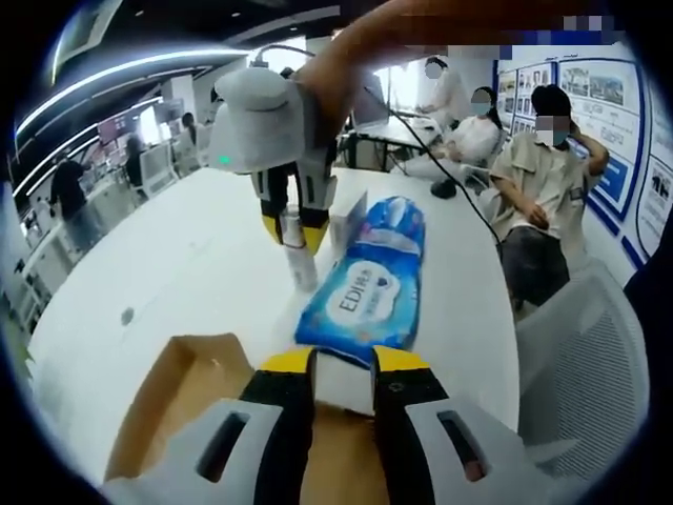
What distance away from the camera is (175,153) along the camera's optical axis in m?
2.153

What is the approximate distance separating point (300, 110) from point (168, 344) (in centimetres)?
27.4

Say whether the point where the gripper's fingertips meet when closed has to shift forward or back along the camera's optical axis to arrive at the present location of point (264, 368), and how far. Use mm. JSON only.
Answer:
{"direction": "back", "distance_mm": 42}

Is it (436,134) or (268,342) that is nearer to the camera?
(268,342)

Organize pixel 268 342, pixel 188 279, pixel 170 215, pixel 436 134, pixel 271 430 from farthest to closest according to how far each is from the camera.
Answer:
pixel 436 134, pixel 170 215, pixel 188 279, pixel 268 342, pixel 271 430

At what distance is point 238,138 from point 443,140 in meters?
1.926

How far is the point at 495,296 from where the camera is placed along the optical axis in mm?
285

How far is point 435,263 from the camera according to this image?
34.6 centimetres

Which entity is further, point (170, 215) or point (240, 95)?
point (170, 215)

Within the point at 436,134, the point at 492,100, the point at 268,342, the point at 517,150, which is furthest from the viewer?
the point at 436,134

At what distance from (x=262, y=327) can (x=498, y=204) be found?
103.5cm

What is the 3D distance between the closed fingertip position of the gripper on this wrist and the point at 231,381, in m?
0.120

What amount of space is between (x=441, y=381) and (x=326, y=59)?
1.064 feet

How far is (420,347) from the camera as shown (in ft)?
0.770

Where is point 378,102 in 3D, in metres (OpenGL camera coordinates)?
(0.144, 0.639, -0.799)

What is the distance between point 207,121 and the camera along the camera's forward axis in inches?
98.76

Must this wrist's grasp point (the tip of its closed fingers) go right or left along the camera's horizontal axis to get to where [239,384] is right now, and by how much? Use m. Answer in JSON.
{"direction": "left", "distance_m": 0.085}

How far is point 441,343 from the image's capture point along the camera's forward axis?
236 millimetres

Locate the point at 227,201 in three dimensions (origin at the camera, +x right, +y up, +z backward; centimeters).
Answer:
(-32.6, 13.7, -54.7)

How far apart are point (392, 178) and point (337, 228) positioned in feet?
1.201

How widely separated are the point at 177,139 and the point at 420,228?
328.8 centimetres

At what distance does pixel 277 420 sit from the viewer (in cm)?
5.1

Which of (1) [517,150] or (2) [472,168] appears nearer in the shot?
(1) [517,150]

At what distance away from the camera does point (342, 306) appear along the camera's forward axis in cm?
24.0

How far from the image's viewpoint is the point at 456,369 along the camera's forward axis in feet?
0.678

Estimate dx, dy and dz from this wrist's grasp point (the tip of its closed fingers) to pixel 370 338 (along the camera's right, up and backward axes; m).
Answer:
(0.028, -0.036, -0.082)

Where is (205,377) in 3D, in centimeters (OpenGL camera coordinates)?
(-15.7, -14.3, -18.4)
